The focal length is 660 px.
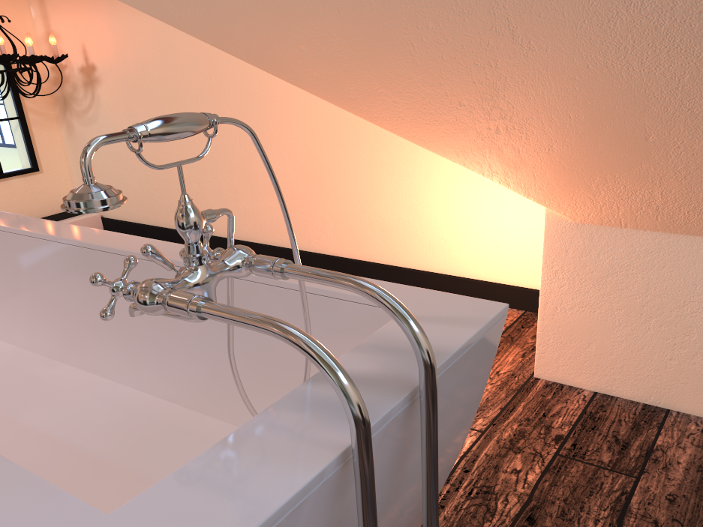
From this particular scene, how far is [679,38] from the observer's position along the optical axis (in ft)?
4.24

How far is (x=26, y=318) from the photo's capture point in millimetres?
1906

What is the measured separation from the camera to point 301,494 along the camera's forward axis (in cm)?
71

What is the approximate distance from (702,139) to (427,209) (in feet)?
4.73

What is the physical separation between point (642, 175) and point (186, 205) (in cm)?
123

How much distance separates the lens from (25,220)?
1.87 meters

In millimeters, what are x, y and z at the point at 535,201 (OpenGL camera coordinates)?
(532, 180, -1928)

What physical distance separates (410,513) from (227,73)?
254 centimetres

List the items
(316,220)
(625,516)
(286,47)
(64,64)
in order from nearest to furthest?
(625,516), (286,47), (316,220), (64,64)

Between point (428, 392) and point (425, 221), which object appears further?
point (425, 221)

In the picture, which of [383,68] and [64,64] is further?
[64,64]

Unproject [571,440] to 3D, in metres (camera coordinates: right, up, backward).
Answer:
(0.62, -0.50, -1.86)

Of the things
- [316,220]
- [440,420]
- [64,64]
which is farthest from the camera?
[64,64]

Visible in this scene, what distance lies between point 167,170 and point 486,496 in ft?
8.79

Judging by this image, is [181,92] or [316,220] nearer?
[316,220]

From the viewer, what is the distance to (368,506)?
2.53ft

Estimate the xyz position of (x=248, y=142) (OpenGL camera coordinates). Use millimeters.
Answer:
(-505, 592, -3288)

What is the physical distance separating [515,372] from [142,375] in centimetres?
123

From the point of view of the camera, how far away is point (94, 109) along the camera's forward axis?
152 inches

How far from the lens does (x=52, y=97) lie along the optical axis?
4.05 meters

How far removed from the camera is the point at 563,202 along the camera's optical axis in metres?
1.87

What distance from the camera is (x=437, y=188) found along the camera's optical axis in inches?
110

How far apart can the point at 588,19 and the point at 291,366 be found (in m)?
0.92
